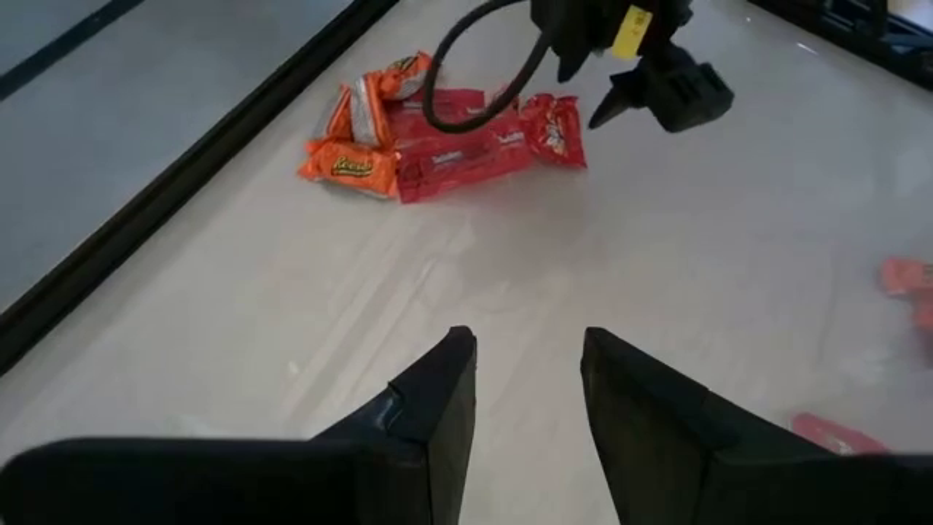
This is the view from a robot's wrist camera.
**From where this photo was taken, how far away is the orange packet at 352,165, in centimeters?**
I'd say 37.5 cm.

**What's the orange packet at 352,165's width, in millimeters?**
I'd say 34 mm.

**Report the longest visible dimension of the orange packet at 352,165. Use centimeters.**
Approximately 7.0 cm.

